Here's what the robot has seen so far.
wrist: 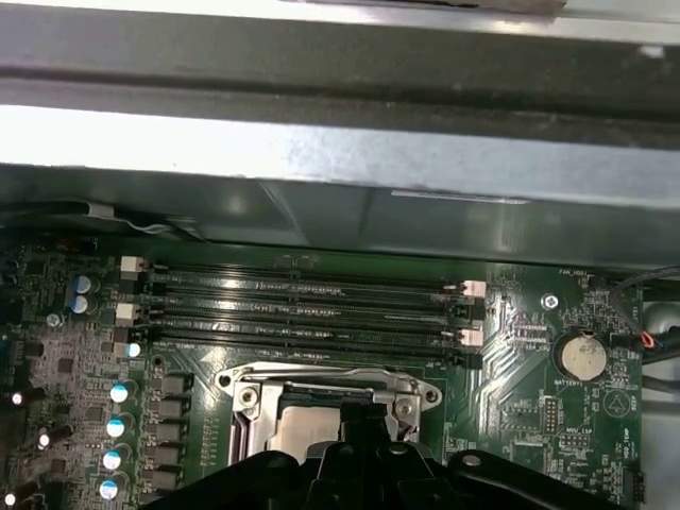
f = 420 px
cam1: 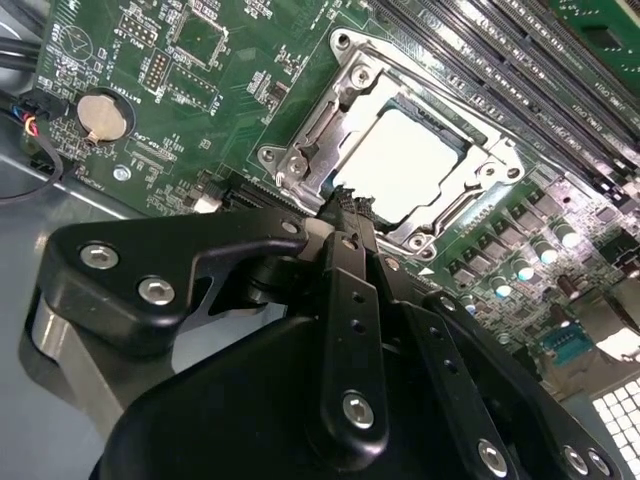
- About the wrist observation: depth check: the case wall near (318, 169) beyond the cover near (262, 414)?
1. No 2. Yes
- 1
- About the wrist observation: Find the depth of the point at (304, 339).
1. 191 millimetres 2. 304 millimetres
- 1
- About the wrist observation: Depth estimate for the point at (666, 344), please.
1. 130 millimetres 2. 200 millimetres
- 2
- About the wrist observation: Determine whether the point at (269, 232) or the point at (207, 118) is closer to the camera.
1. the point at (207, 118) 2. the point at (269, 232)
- 1
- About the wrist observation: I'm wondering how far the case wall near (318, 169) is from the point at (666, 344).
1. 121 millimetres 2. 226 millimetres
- 2
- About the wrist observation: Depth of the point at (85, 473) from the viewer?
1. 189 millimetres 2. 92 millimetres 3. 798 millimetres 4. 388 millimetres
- 1
